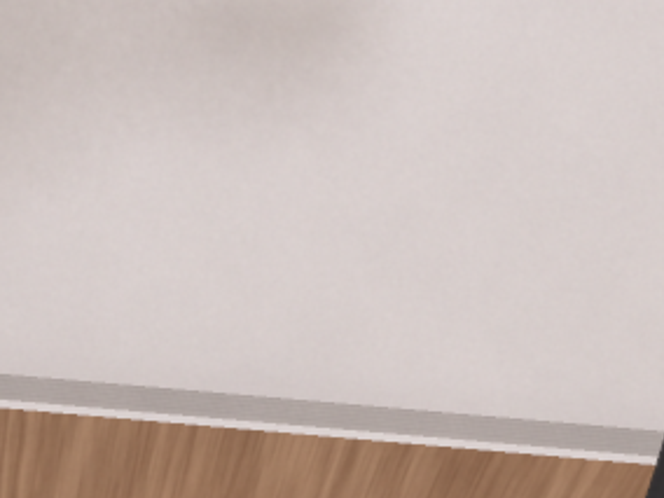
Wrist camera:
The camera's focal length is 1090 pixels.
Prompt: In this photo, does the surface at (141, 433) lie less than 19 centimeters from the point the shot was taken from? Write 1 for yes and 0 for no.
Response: 0

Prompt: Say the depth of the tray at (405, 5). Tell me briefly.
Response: Approximately 21.6 centimeters.

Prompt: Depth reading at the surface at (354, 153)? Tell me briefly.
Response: It's 23.7 centimeters away.

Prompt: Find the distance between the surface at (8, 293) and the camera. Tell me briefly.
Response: About 25.9 centimeters.

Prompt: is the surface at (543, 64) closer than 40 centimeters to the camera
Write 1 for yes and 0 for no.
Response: 1

